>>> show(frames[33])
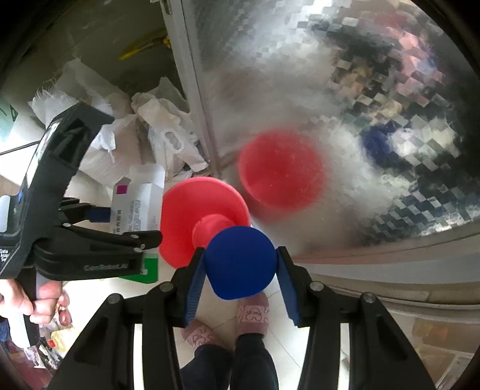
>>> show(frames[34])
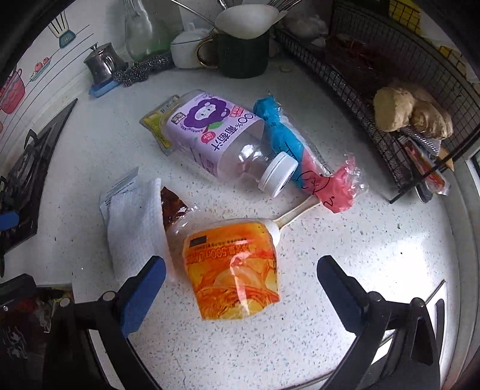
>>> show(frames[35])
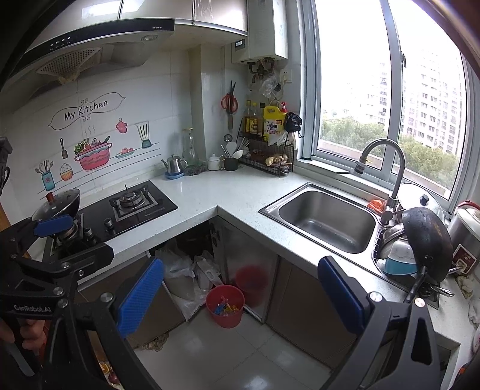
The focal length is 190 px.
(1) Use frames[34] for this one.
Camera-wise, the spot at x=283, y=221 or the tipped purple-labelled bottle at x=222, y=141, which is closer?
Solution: the tipped purple-labelled bottle at x=222, y=141
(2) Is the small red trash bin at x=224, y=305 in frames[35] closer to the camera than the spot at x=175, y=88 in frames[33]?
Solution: no
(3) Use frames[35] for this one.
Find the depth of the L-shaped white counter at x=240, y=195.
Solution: 819 mm
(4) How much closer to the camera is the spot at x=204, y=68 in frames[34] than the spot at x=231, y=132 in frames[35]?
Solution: 831 mm
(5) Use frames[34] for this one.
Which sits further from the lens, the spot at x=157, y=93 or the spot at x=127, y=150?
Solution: the spot at x=157, y=93
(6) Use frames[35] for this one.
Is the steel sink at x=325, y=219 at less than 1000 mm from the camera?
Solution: yes
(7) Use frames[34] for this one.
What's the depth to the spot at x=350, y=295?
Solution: 66 mm
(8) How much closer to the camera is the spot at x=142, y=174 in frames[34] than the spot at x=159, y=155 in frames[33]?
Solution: 264 mm
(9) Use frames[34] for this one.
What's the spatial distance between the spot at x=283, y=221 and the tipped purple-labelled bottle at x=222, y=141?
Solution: 88 mm
